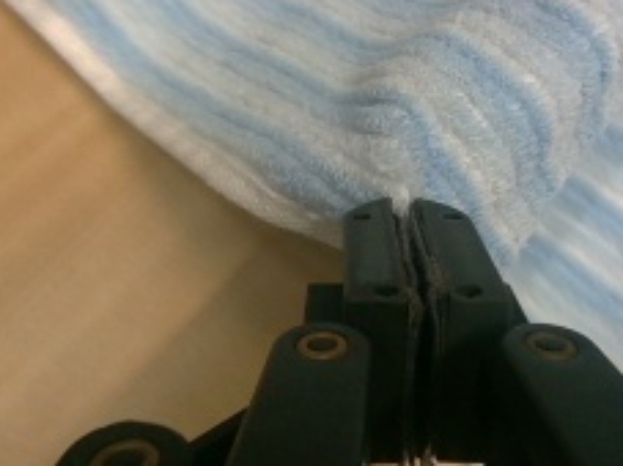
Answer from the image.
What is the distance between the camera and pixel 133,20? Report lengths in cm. 17.2cm
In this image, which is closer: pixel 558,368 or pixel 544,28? pixel 558,368
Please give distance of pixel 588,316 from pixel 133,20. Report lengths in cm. 14.8cm
